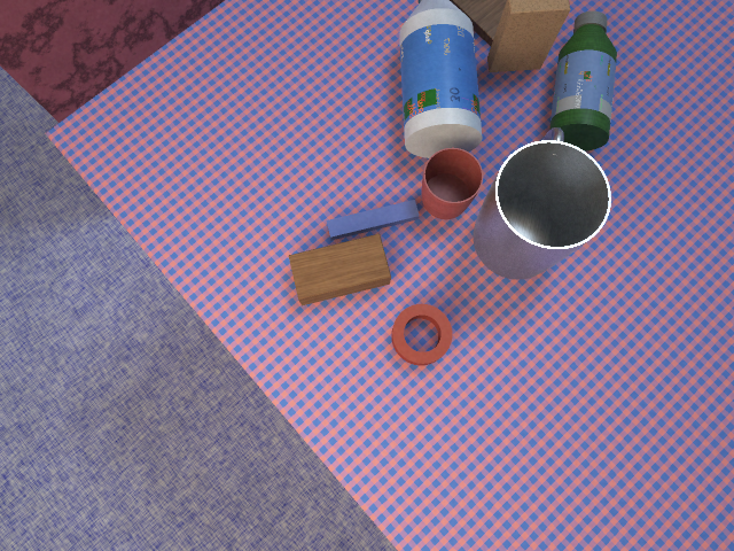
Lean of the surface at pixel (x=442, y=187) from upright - 90 degrees
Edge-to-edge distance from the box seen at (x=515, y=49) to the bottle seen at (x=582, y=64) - 0.4 in
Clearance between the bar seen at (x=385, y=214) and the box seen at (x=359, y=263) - 0.5 in
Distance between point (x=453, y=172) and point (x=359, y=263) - 5.1 in
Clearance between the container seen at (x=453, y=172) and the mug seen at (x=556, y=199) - 0.3 in
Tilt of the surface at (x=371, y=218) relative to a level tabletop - 0 degrees
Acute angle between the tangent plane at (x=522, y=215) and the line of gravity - 90 degrees
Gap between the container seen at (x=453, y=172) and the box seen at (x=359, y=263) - 2.1 in
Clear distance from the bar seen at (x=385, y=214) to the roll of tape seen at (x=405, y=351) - 3.2 in
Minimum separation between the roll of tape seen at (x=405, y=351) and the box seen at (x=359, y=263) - 1.1 in
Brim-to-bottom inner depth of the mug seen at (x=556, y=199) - 4.2 in
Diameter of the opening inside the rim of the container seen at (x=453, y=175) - 1.9 in
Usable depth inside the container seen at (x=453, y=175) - 1.8 in
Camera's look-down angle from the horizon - 77 degrees
